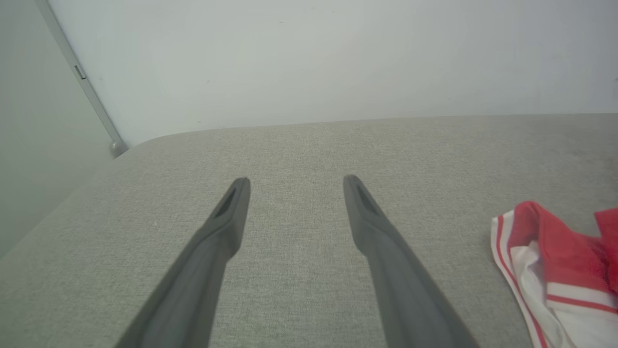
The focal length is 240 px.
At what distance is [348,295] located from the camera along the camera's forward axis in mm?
176

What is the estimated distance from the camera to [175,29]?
0.559 metres

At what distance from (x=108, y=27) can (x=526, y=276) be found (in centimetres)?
88.1

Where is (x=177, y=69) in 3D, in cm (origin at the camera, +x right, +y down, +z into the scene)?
(-35.2, -25.6, 61.7)

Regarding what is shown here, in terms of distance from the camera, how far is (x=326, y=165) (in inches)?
12.25

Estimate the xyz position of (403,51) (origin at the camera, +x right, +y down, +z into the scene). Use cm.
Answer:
(22.1, -27.1, 55.5)

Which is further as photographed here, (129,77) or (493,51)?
(129,77)

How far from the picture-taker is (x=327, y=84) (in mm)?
611

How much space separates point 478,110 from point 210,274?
752 millimetres

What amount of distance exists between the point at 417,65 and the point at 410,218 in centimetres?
48.0

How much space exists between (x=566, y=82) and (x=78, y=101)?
50.58 inches

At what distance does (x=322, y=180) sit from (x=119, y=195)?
0.270 metres

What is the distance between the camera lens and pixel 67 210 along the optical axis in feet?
0.966

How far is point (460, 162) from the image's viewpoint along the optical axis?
0.967 ft

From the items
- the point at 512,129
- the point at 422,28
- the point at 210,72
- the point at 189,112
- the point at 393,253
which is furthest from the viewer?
the point at 189,112

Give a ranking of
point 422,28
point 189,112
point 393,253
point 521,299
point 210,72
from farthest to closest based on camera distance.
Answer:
point 189,112, point 210,72, point 422,28, point 521,299, point 393,253

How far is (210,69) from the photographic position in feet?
2.006

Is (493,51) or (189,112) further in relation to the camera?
(189,112)

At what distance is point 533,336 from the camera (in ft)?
0.475

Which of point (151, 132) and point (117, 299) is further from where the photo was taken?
point (151, 132)

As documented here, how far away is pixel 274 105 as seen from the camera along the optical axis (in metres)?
0.656

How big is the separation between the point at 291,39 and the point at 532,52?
0.568 meters

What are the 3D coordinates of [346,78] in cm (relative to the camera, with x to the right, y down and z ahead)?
(9.4, -22.4, 59.9)
